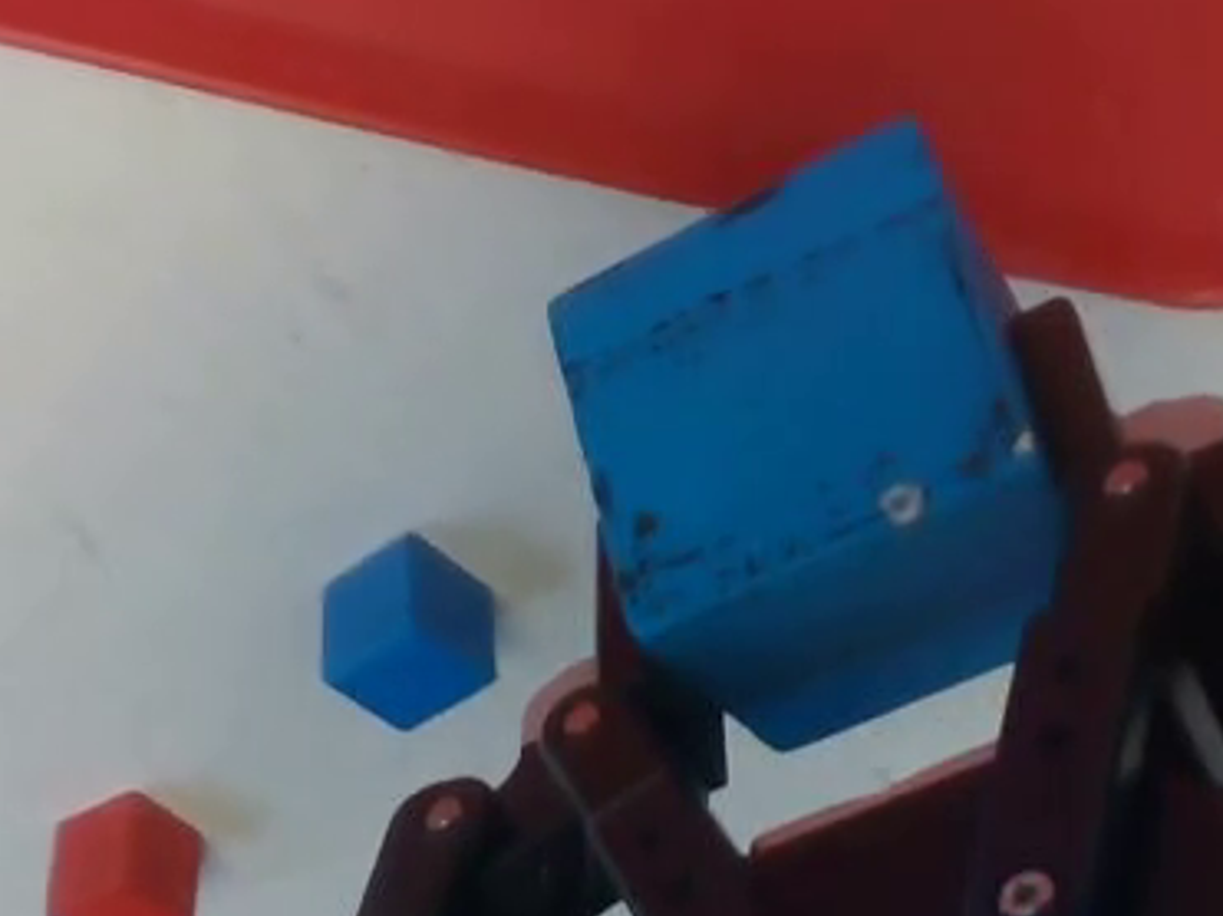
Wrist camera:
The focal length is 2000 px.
<question>teleop here, will the small blue block located at x=410, y=617 fit between the pads at 2.5 in open? (Y/N)</question>
<answer>Y</answer>
<question>the depth at the small blue block located at x=410, y=617?</question>
<answer>17.5 in</answer>
<question>What is the distance between the small red block located at x=123, y=887 and the red tray located at x=1185, y=113, measured point to point?</question>
<answer>12.4 in</answer>
<question>Checking: how far is the red tray located at x=1185, y=113 from my camera right now?</question>
<answer>14.6 in</answer>
<question>How far from the camera would you say the small red block located at x=123, y=887 is?</question>
<answer>20.6 in</answer>
